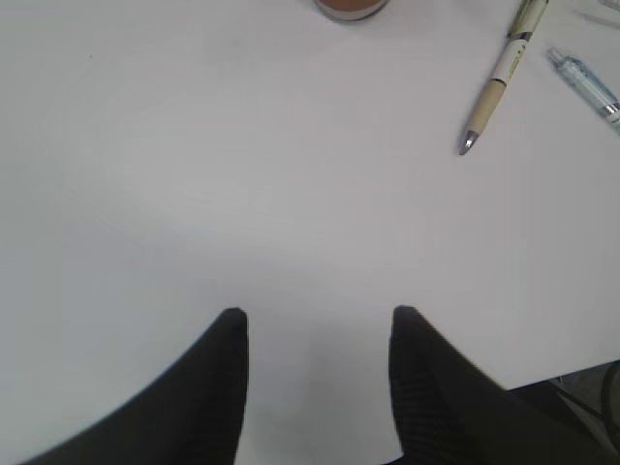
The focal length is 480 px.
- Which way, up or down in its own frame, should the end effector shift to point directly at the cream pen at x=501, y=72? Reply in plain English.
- To aim directly at the cream pen at x=501, y=72, the end effector must shift, in its own frame, up.
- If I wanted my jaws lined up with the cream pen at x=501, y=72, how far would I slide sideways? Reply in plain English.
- To be in line with the cream pen at x=501, y=72, the fingertips should slide 12.5 centimeters right.
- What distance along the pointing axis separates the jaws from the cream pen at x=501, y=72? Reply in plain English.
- The approach depth from the fingertips to the cream pen at x=501, y=72 is about 23.7 centimeters.
